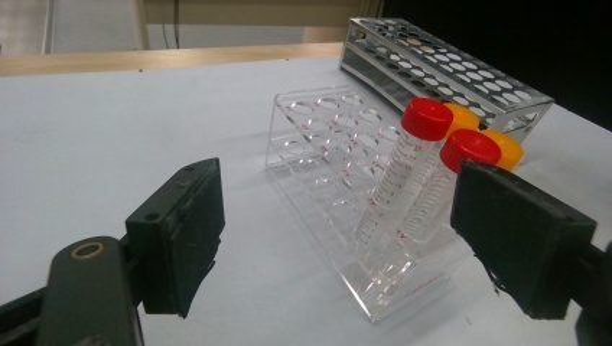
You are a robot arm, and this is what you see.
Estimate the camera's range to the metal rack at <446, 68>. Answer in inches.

13.6

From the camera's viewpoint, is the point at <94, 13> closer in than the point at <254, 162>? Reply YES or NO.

NO

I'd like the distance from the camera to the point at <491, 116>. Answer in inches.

11.9

